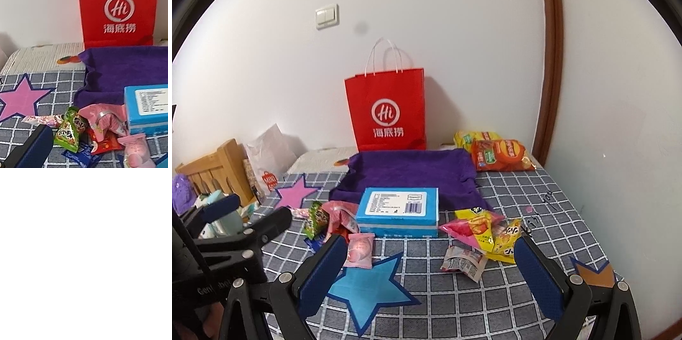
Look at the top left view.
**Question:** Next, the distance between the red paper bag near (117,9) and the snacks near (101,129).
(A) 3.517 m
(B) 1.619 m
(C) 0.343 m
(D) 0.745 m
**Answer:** C

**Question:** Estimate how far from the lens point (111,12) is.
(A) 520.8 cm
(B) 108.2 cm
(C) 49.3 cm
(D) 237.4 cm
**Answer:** C

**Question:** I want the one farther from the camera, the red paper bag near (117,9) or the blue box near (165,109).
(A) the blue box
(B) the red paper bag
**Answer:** B

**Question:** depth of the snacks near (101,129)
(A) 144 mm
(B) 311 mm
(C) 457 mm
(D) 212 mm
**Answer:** B

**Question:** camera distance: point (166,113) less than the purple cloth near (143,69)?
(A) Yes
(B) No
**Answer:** A

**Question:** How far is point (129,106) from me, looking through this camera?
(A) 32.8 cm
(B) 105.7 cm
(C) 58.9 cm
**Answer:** A

